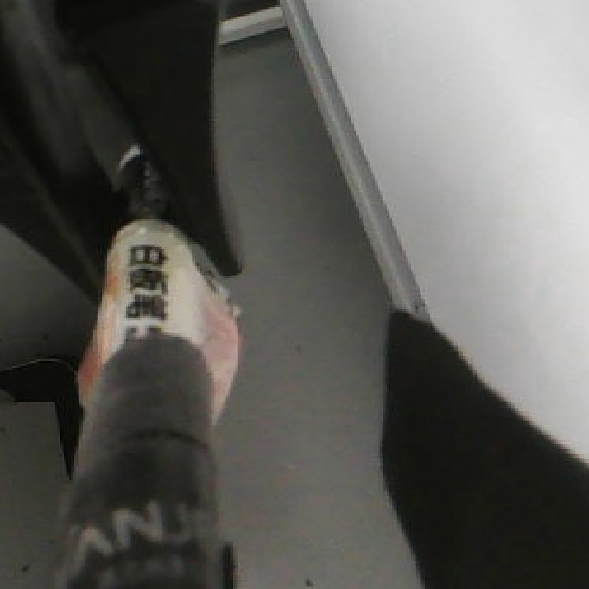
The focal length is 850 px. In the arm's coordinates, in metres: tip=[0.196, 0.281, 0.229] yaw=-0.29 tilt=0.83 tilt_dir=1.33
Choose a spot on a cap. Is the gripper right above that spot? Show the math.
Cap: at (145, 482)
Going straight down, the gripper lands at: (194, 417)
Error right in the picture ≈ -0.004 m
Error up in the picture ≈ -0.012 m
Picture right, in the arm's axes = (cos(yaw), sin(yaw)) = (cos(-0.29), sin(-0.29)) = (0.958, -0.286)
Picture up, in the arm's axes = (-sin(yaw), cos(yaw)) = (0.286, 0.958)
Move = error right · picture right + error up · picture up = -0.004 · (0.958, -0.286) + (-0.012) · (0.286, 0.958) = (-0.007, -0.010) m
Goal = tip + move = (0.196, 0.281) + (-0.007, -0.010) = (0.189, 0.271) m
Distance to move = √((-0.007)² + (-0.010)²) = 0.012 m
Lined up (within 0.02 m)? 0.012 < 0.02, so yes
